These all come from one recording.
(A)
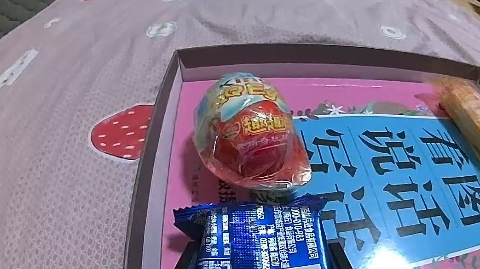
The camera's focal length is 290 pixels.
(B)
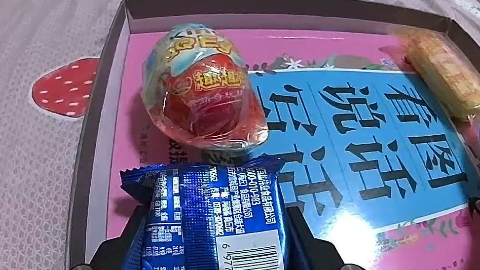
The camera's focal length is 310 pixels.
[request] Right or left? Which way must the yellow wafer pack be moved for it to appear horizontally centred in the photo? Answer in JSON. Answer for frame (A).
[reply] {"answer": "left"}
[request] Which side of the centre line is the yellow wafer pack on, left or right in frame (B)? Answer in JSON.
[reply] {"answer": "right"}
